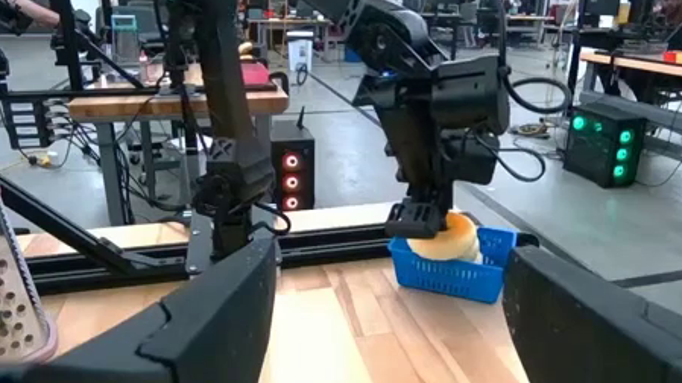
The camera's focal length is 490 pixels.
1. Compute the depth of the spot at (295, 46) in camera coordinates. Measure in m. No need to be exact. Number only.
5.52
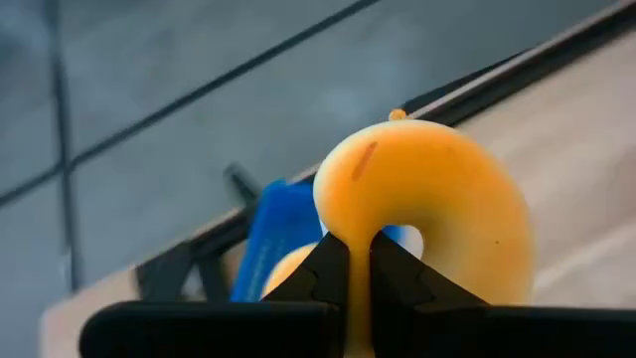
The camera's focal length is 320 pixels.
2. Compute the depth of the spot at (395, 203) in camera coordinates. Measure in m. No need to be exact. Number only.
0.10
